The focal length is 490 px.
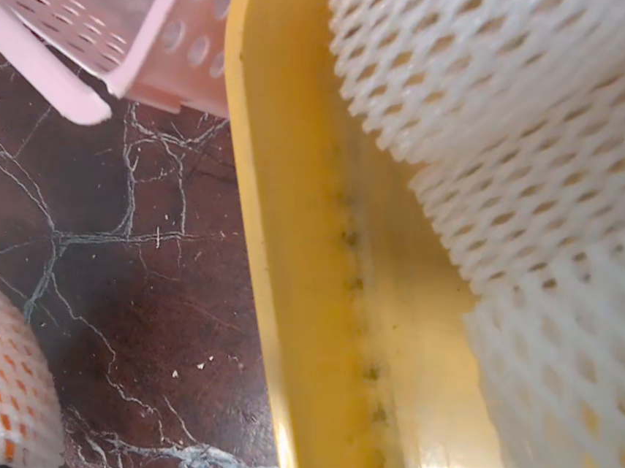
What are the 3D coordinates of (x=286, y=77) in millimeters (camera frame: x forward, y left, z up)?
(157, 9, 44)

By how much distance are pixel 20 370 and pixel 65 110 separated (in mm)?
90

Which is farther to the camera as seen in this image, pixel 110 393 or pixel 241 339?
pixel 110 393

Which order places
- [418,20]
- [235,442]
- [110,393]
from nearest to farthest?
[418,20]
[235,442]
[110,393]

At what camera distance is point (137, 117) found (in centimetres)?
22.9

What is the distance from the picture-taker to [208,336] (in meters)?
0.22

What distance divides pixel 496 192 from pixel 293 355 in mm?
69

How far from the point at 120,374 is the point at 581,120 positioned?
0.20 metres

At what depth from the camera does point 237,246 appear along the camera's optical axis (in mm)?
212

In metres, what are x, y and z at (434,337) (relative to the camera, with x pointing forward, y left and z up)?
(0.184, -0.040, -0.034)

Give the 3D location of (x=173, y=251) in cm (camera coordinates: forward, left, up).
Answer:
(22.2, 6.5, -0.7)

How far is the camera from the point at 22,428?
0.15 meters

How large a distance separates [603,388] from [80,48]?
0.16 m

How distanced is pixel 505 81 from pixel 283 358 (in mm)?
81

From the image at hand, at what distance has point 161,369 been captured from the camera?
0.22 meters

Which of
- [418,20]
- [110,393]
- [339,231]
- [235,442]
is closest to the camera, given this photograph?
[418,20]

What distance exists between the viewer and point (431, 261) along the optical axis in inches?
7.32

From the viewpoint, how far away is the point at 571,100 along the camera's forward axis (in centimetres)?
14.4

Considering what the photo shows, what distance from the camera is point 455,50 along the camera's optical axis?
12.9 cm

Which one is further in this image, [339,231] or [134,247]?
[134,247]

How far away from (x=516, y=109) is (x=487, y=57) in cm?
1.9

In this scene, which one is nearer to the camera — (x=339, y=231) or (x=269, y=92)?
(x=269, y=92)

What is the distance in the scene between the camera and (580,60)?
0.13 metres
